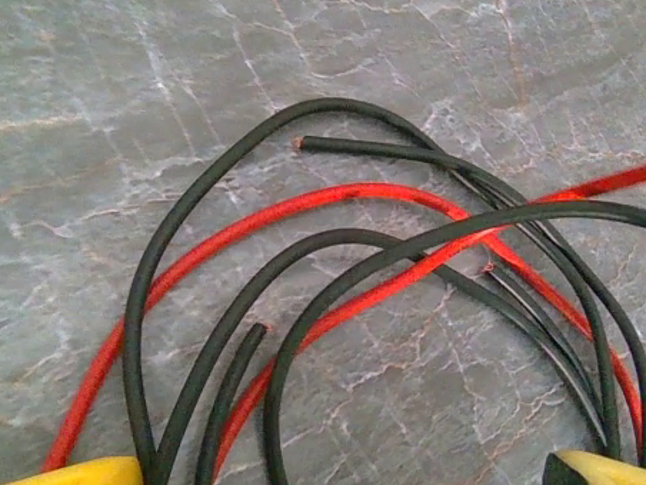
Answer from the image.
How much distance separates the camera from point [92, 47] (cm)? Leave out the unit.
12.1
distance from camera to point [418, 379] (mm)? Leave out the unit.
127
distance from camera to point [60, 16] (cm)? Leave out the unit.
12.0
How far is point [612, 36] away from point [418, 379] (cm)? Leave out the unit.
14.2
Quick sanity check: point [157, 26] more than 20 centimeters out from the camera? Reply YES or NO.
NO
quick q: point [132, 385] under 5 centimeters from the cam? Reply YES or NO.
NO
